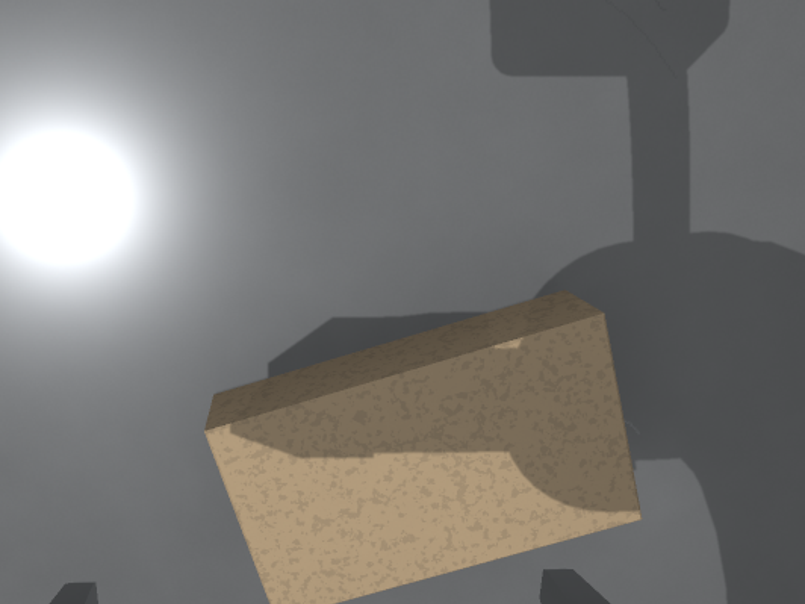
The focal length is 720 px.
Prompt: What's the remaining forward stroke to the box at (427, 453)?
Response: Approximately 71 millimeters.

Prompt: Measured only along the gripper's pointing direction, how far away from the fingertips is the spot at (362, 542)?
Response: Approximately 71 millimeters.

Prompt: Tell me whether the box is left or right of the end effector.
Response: Right.

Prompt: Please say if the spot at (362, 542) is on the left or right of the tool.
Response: Right.

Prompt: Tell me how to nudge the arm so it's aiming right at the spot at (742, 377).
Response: Right by 147 millimeters, up by 2 millimeters.

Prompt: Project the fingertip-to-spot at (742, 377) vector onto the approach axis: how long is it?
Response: Approximately 100 millimeters.

